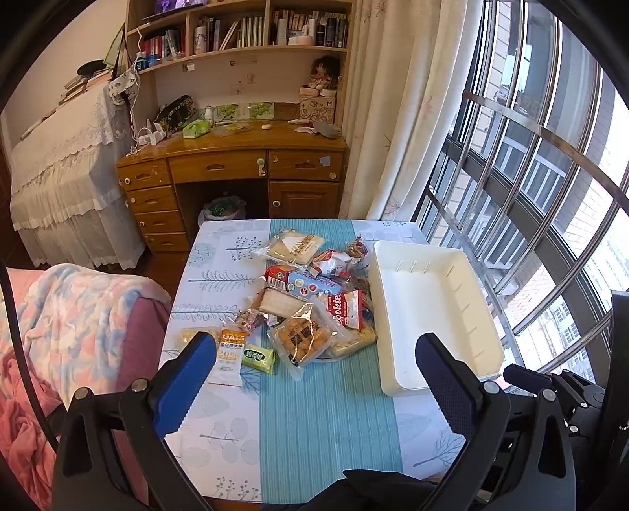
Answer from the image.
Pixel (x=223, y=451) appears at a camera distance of 0.280 metres.
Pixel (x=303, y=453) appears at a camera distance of 0.295 metres.
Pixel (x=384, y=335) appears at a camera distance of 0.381 metres.
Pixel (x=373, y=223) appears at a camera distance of 0.683 metres.
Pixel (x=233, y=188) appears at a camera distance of 1.439 metres.
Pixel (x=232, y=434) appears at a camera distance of 0.303 metres.
